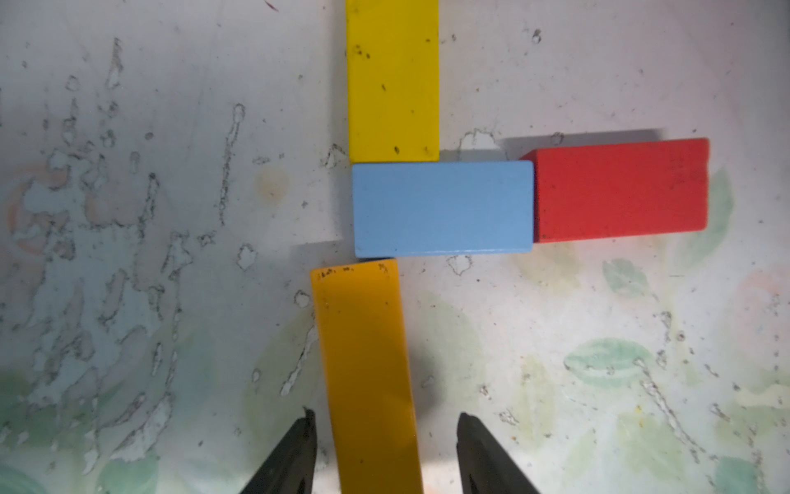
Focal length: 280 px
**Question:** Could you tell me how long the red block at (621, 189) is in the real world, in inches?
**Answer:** I'd guess 2.3 in.

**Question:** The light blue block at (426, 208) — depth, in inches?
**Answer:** Roughly 3.5 in from the viewpoint.

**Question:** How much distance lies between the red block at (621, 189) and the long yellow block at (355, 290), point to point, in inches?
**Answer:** roughly 3.7 in

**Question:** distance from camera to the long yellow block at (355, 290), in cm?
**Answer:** The camera is 8.8 cm from the long yellow block at (355, 290).

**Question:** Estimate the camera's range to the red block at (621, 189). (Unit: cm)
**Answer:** Close to 9.2 cm.

